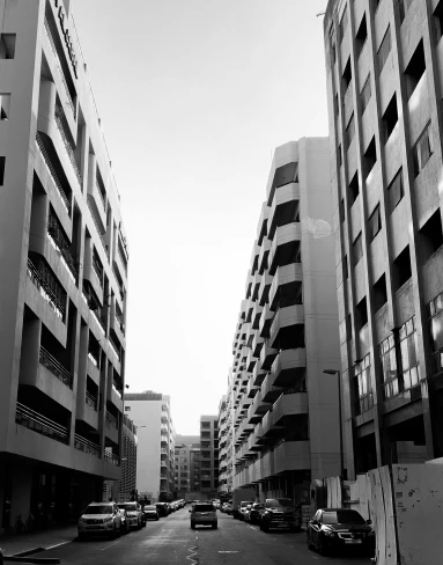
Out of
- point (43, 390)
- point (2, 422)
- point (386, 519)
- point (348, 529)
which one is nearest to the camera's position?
point (386, 519)

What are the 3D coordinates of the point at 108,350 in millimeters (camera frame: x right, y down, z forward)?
(-10159, 6059, 63249)

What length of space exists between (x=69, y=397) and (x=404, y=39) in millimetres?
27312

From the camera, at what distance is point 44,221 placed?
35369 millimetres

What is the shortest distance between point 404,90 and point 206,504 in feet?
92.9

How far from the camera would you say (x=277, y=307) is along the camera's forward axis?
60797 mm

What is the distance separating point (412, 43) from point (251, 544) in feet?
68.6

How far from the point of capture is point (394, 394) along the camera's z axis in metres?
30.7

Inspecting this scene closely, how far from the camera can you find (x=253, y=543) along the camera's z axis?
29374 millimetres

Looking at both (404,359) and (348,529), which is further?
(404,359)

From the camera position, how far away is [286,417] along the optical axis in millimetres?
56755

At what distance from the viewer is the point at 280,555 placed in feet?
76.1

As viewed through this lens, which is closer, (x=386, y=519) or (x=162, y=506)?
(x=386, y=519)

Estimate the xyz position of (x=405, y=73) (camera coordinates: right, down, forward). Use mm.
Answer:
(7510, -8549, 29609)

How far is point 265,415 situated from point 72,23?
39.4 meters

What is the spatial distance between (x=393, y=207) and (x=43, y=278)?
17.8 meters

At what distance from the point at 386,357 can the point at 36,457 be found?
17247 mm

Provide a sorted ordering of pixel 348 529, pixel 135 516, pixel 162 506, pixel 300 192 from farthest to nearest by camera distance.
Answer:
1. pixel 162 506
2. pixel 300 192
3. pixel 135 516
4. pixel 348 529

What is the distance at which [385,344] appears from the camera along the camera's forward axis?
3246 centimetres

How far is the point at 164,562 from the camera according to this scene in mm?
20680

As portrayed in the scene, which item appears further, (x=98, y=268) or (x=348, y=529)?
(x=98, y=268)

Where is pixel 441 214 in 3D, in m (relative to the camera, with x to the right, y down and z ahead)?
(7.54, -2.33, 24.93)

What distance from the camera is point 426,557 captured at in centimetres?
1545
